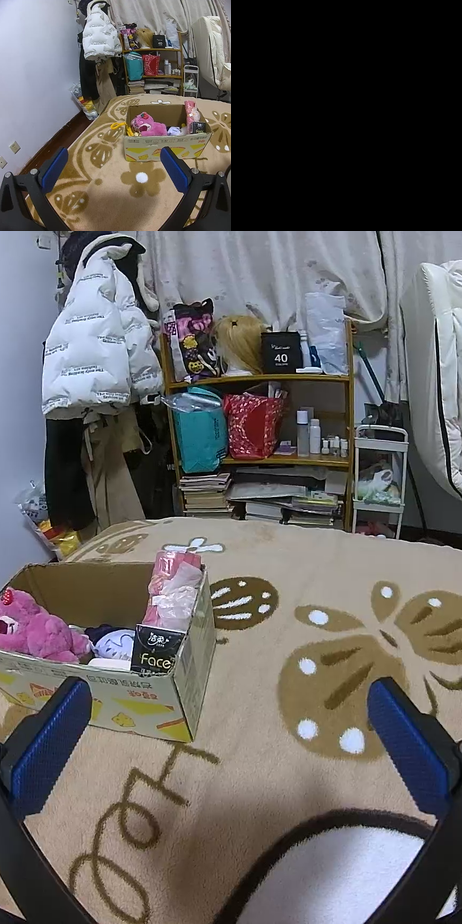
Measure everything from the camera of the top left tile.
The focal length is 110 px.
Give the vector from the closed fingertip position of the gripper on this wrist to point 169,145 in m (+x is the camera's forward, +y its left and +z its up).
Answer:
(0.111, -0.134, -0.039)

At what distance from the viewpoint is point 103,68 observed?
1143mm

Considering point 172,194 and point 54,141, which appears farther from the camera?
point 54,141

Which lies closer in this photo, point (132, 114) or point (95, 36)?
point (132, 114)

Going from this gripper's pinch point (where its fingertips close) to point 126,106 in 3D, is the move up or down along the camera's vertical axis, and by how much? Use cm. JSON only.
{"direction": "up", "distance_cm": 8.3}

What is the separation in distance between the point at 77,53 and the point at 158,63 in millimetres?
1028

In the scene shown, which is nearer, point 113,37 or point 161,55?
point 113,37

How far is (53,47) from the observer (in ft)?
2.897

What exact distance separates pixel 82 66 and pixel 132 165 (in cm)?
109.8

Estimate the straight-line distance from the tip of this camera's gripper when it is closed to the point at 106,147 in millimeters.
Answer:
258

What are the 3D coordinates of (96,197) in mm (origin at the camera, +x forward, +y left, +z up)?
(212, 46, -202)

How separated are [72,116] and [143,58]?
1111 millimetres

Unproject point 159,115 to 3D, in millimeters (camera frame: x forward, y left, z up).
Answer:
(361, -152, 1)

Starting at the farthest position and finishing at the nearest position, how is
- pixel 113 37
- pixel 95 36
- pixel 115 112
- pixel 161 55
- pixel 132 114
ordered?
1. pixel 161 55
2. pixel 113 37
3. pixel 95 36
4. pixel 115 112
5. pixel 132 114

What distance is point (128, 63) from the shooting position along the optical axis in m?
1.111

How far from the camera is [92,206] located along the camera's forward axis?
0.626ft

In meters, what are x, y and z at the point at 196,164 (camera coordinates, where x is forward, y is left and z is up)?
(0.242, -0.248, -0.148)

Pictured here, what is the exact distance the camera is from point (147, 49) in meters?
1.032

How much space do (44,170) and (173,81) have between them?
4.733 ft

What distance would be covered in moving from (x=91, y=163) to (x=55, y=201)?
17.7 cm

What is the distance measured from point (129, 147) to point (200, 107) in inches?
20.30

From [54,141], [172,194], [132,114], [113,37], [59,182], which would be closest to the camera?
[172,194]

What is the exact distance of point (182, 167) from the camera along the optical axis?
2.60 inches

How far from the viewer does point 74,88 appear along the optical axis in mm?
1180

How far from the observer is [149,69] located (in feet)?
3.732

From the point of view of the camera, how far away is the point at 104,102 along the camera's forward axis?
1.342 metres

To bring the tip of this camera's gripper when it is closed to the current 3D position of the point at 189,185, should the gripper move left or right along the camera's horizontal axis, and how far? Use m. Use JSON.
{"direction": "right", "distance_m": 0.053}
